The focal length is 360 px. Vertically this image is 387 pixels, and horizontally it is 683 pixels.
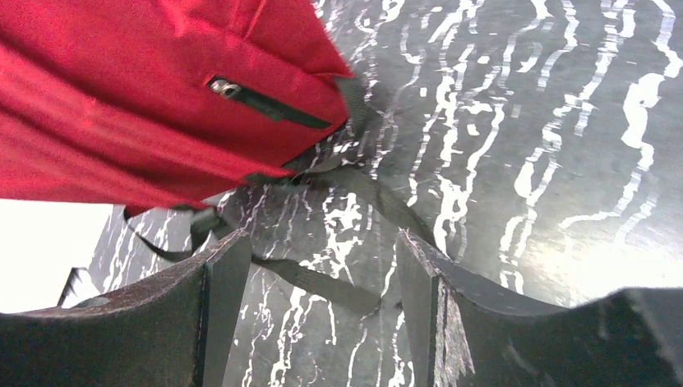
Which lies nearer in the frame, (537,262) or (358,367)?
(537,262)

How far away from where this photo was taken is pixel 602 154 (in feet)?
0.800

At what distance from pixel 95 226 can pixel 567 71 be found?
877 mm

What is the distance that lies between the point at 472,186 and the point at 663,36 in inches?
6.29

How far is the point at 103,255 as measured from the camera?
2.285ft

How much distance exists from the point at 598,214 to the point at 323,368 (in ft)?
0.841

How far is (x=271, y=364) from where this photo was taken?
36.5 centimetres

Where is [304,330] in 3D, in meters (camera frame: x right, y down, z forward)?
(-0.037, 0.137, 0.352)

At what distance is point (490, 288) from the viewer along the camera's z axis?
0.274 feet

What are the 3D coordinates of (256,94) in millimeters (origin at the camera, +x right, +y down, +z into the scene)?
(-68, -80, 288)

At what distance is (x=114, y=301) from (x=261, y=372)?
1.114ft

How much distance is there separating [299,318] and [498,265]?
0.200 metres

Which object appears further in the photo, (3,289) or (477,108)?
(3,289)

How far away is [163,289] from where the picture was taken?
0.082 meters

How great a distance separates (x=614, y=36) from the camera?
10.29 inches

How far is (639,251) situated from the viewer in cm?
21.8

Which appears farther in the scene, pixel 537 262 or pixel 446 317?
pixel 537 262

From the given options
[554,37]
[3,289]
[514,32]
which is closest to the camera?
[554,37]

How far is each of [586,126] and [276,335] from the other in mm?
335

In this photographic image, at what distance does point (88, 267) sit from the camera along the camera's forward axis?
0.726m

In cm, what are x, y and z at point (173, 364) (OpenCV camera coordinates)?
(-3.7, 3.8, 7.8)

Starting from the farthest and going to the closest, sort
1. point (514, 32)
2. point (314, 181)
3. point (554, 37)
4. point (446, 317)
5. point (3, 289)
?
point (3, 289) → point (314, 181) → point (514, 32) → point (554, 37) → point (446, 317)

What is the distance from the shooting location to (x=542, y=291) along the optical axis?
0.242 meters
